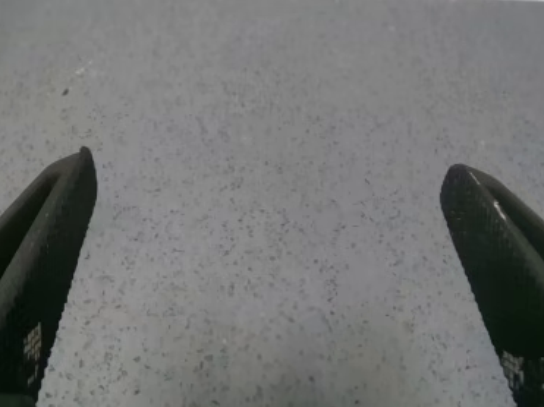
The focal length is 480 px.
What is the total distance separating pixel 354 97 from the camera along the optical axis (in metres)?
0.454

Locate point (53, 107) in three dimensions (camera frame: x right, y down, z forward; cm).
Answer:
(-19.5, -8.6, 40.6)

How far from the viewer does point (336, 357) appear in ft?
0.899

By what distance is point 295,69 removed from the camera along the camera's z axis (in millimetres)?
481

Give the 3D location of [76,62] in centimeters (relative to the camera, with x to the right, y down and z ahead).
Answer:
(-19.6, -14.2, 45.9)

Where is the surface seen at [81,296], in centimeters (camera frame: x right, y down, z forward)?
(-11.7, 5.7, 28.3)

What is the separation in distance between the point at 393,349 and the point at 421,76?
0.307 m

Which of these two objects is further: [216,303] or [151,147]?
[151,147]

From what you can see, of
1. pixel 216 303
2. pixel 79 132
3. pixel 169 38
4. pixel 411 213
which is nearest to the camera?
pixel 216 303

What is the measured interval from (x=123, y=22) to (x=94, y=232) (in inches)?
12.07

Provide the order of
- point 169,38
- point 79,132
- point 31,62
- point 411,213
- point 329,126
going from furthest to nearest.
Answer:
point 169,38 > point 31,62 > point 329,126 > point 79,132 > point 411,213

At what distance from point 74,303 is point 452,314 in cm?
23.1

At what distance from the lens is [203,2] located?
1.879ft

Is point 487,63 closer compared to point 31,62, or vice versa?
point 31,62

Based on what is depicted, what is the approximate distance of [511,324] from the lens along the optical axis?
97mm

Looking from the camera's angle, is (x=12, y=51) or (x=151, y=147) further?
(x=12, y=51)

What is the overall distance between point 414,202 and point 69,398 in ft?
0.871

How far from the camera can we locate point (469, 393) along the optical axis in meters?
0.268

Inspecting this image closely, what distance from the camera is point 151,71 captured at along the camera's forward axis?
459mm

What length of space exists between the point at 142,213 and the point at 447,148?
257 mm

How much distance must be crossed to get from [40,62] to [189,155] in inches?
8.25

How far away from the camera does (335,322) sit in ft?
0.950

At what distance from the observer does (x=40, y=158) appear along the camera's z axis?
0.361 m
